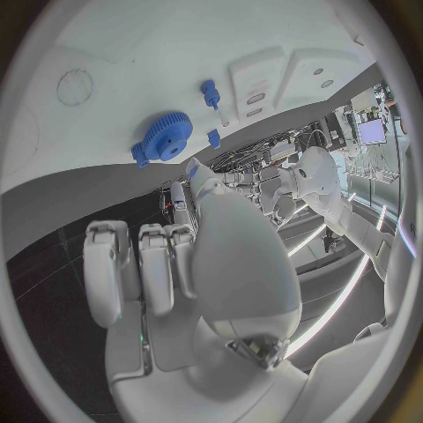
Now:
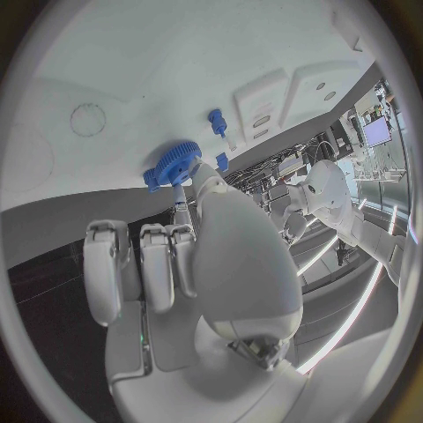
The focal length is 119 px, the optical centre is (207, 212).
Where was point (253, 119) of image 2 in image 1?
[247, 95]
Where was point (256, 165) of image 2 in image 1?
[249, 146]
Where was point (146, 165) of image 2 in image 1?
[134, 138]
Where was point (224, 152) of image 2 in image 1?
[216, 128]
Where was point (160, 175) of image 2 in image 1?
[149, 147]
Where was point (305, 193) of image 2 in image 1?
[295, 176]
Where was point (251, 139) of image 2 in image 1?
[244, 117]
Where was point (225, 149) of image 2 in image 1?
[217, 125]
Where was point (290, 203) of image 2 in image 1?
[280, 185]
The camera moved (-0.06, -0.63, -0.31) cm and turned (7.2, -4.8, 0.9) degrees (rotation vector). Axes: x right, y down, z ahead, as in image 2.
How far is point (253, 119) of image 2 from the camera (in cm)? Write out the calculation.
Match in image 1: (247, 95)
Lens distortion: too large to triangulate
Depth: about 11.7 cm
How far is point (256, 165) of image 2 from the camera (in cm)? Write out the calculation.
Match in image 1: (249, 146)
Lens distortion: too large to triangulate
Depth: about 48.5 cm
